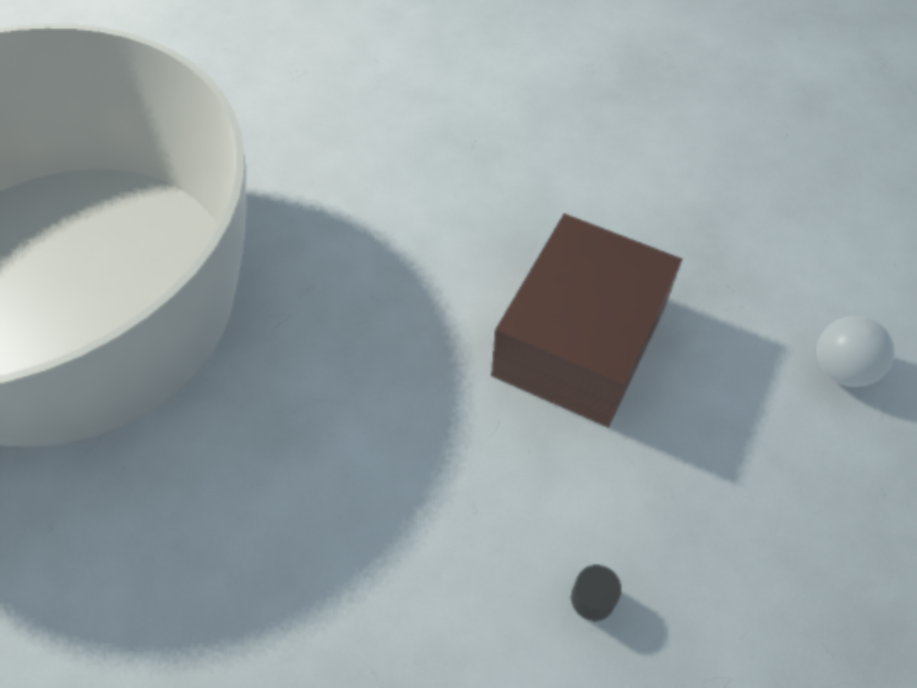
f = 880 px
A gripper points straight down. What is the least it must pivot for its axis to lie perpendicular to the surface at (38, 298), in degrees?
0

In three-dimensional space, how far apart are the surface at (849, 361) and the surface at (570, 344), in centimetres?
11.8

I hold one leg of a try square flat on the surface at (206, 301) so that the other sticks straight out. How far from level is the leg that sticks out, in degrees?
12

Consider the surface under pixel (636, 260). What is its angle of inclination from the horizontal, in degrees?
0

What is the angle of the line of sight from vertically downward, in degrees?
33

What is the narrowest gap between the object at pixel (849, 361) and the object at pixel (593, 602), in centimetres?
13.3

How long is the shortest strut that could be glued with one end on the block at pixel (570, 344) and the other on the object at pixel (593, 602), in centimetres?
6.5

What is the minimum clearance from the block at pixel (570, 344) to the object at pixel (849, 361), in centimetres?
6.6

